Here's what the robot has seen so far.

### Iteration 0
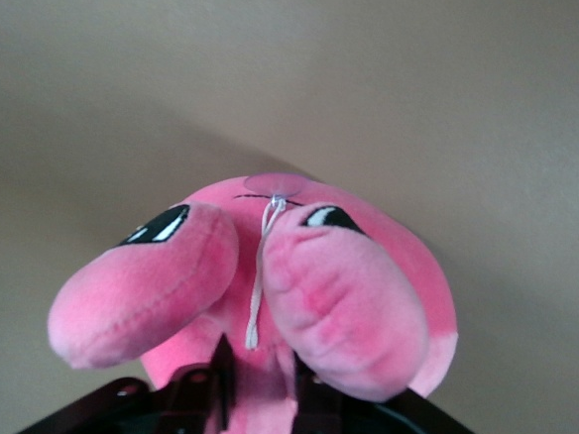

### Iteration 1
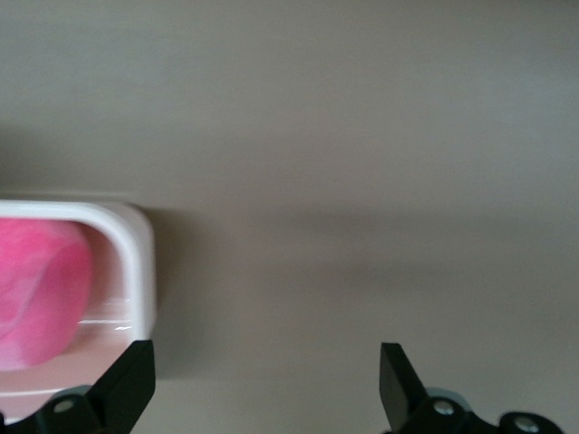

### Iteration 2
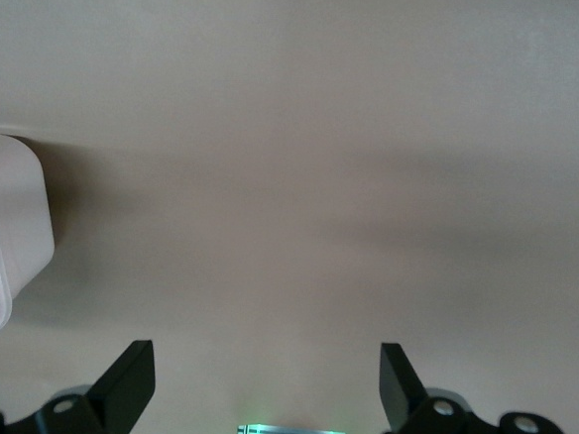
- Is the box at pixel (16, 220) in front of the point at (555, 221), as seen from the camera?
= Yes.
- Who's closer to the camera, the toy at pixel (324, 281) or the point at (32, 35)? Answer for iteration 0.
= toy at pixel (324, 281)
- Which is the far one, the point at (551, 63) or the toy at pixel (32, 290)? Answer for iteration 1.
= point at (551, 63)
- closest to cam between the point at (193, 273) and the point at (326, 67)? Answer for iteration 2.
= point at (326, 67)
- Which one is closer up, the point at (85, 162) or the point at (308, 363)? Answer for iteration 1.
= point at (85, 162)
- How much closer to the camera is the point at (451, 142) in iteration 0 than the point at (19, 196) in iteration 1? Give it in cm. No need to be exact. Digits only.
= 24
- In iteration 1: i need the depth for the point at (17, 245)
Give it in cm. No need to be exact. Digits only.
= 42
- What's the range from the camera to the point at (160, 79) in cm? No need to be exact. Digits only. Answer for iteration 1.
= 47
